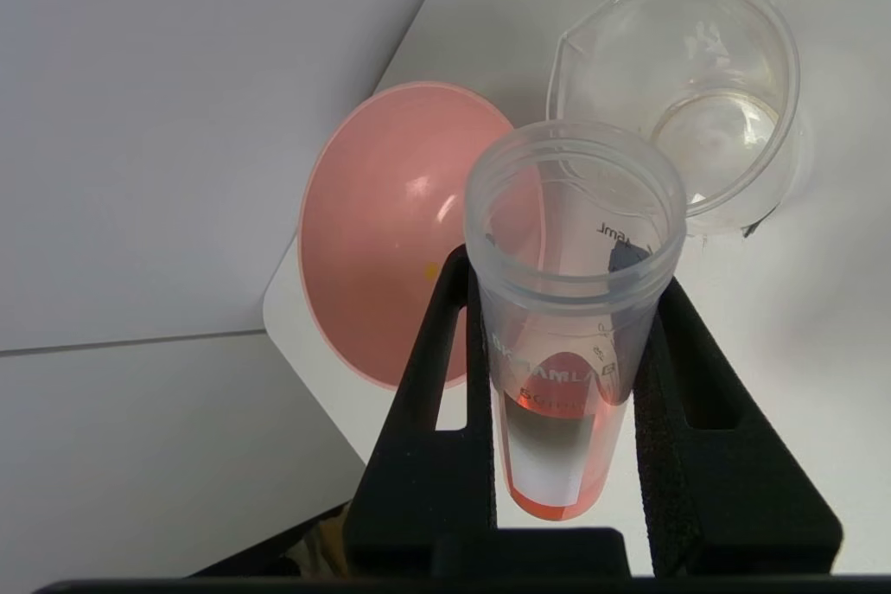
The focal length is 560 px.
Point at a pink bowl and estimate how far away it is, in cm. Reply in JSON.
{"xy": [380, 225], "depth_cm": 32.9}
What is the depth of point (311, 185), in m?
0.301
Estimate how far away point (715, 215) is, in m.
0.268
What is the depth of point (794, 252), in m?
0.256
